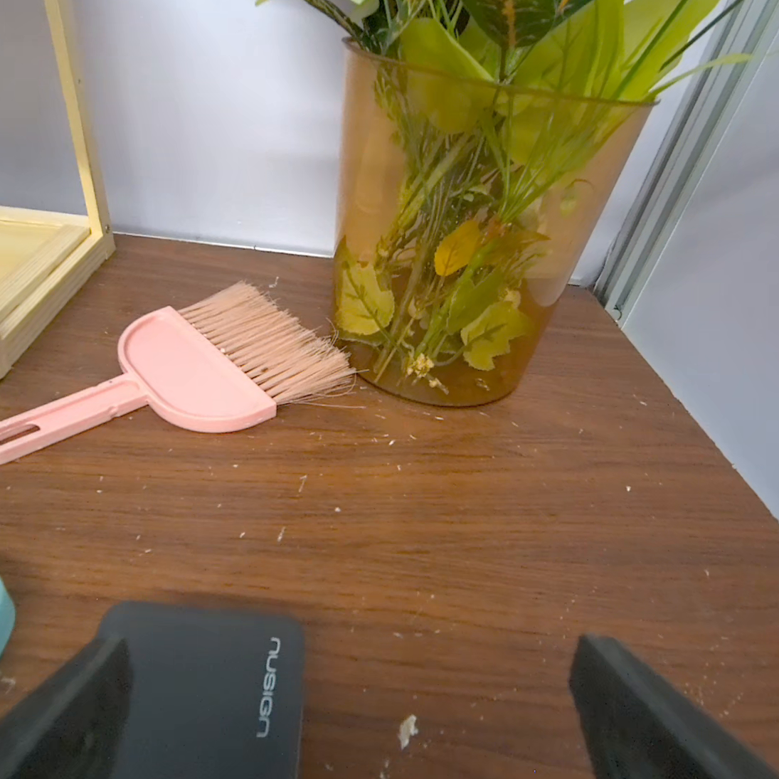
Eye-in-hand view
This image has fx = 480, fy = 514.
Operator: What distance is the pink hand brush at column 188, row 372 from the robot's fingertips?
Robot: approx 23.7 cm
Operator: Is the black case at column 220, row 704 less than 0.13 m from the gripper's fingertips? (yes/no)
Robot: yes
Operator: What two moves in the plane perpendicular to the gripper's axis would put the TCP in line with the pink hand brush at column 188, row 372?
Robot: left 9.1 cm, down 3.7 cm
